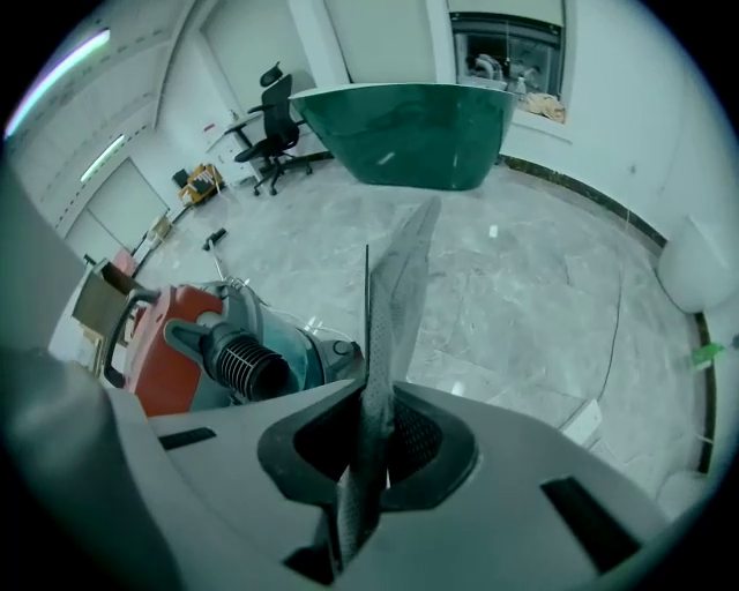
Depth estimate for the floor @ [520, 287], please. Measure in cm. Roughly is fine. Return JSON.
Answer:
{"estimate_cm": 48}
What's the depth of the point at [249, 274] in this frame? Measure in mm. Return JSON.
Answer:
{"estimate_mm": 814}
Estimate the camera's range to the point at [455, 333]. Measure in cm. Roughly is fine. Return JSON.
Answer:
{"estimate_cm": 47}
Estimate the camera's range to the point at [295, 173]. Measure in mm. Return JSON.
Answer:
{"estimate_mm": 1554}
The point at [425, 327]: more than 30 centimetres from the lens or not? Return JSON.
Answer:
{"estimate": true}
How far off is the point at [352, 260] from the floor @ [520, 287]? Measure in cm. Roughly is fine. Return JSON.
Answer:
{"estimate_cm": 62}
